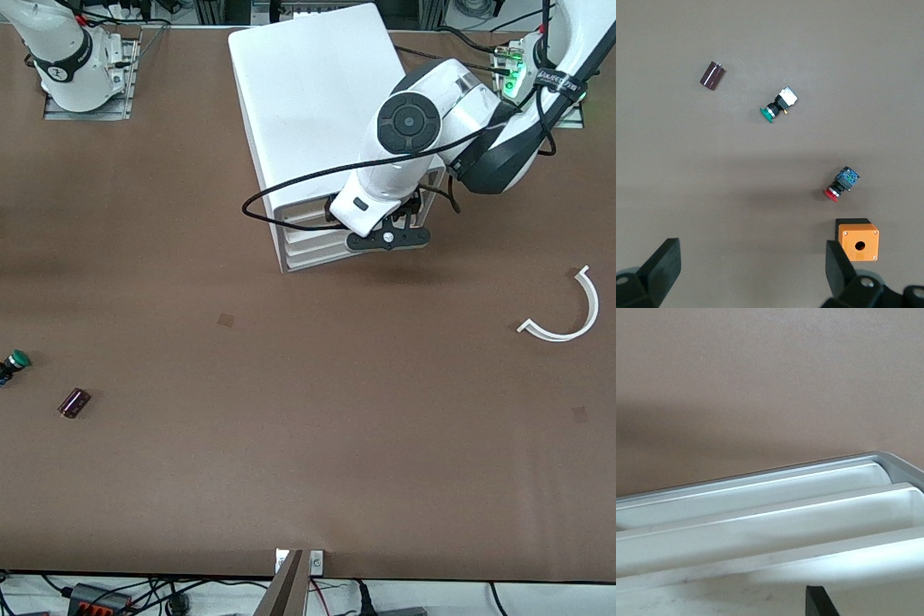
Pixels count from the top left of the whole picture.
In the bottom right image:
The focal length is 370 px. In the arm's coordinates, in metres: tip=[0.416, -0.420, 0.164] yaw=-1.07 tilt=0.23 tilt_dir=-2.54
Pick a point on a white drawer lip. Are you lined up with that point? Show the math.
White drawer lip: pixel (729, 570)
Going straight down, the gripper lands at: (699, 569)
Gap right in the picture ≈ 0.013 m
Gap up in the picture ≈ 0.000 m
Picture right, in the arm's axes = (cos(yaw), sin(yaw)) = (cos(-1.07), sin(-1.07)) = (0.480, -0.877)
Picture up, in the arm's axes = (-sin(yaw), cos(yaw)) = (0.877, 0.480)
Move = gap right × picture right + gap up × picture up = 0.013 × (0.480, -0.877) + 0.000 × (0.877, 0.480) = (0.006, -0.011) m
Target = tip + move = (0.416, -0.420) + (0.006, -0.011) = (0.422, -0.431) m
Distance to move = √(0.006² + (-0.011)²) = 0.013 m
Lined up (within 0.02 m)? 0.013 < 0.02, so yes
